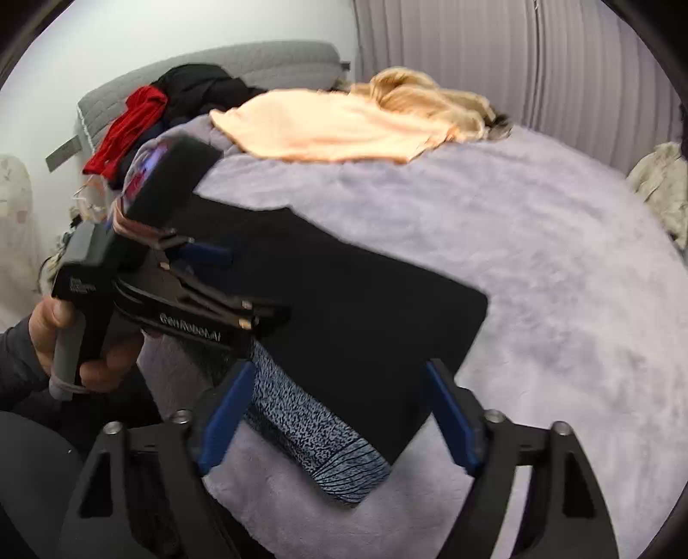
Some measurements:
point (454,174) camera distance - 42.1 centimetres
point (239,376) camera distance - 9.8 centimetres
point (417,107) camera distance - 71.5 centimetres
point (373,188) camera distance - 40.1 centimetres
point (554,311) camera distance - 19.8 centimetres
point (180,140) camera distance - 9.9 centimetres
